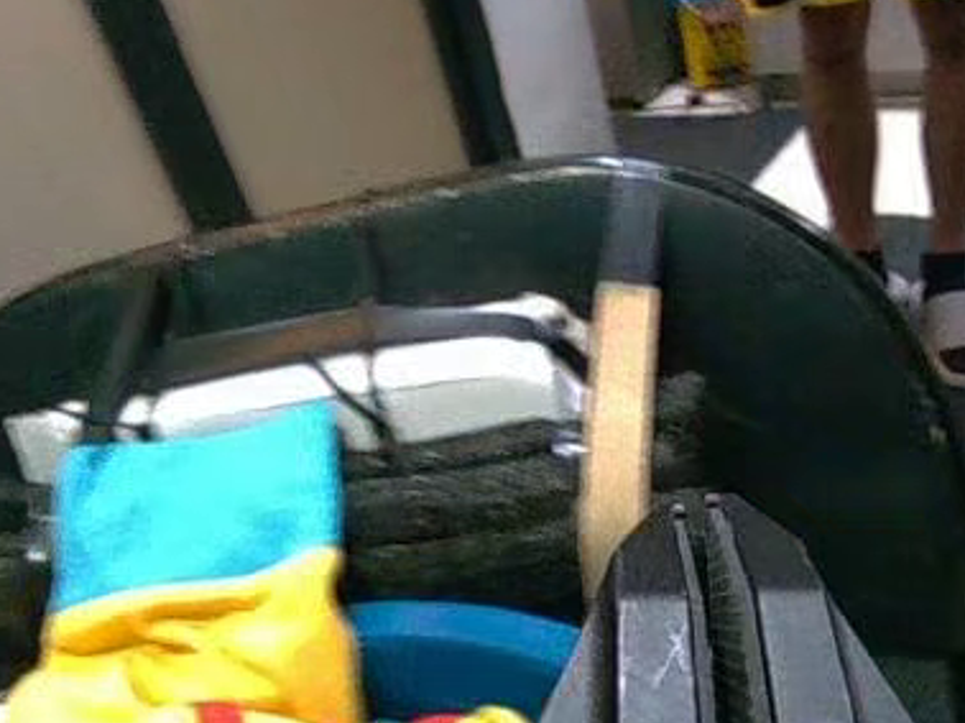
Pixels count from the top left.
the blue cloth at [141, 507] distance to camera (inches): 12.1
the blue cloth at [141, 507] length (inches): 3.4
